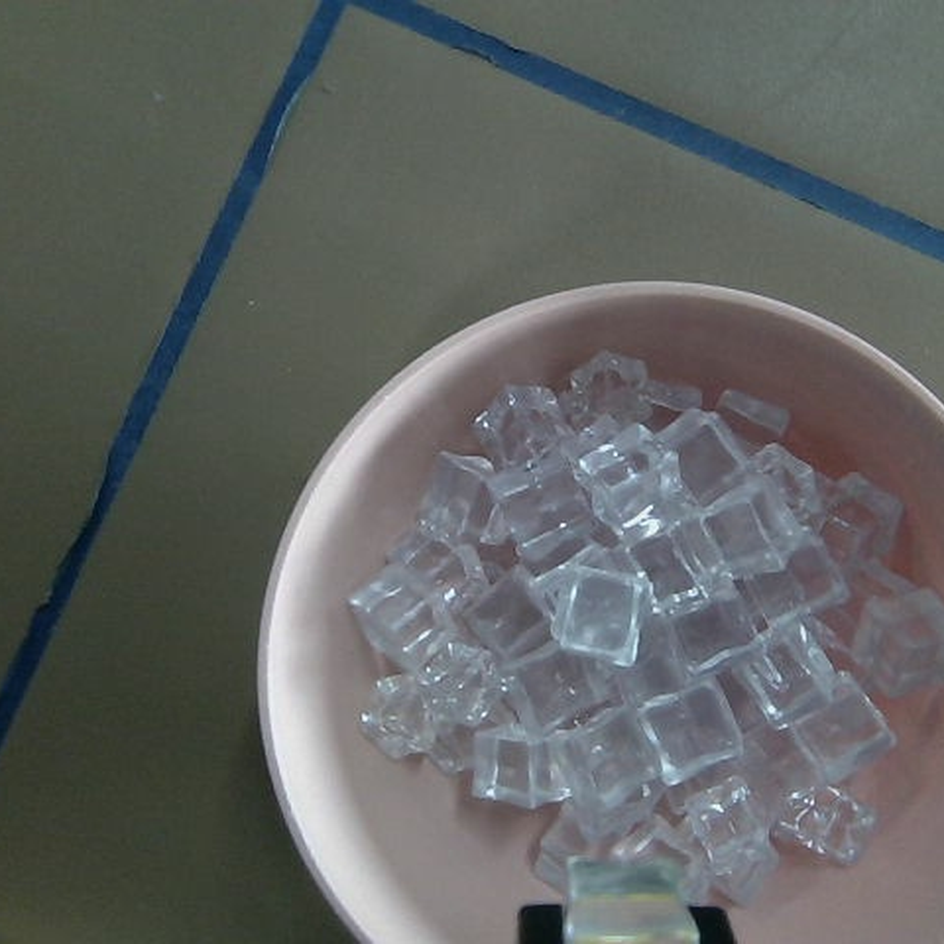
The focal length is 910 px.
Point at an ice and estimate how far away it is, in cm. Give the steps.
Position in the image: (907, 648)
Endpoints: (902, 595), (920, 687)
Apparent size = sqrt((920 - 902)**2 + (687 - 595)**2) = 94 px
True size ~ 2.7 cm
Depth = focal length * true size / apparent size = 910 * 2.7 / 94 = 26.1 cm
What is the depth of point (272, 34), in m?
0.340
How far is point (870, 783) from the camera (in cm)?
27.1
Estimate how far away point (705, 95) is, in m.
0.332
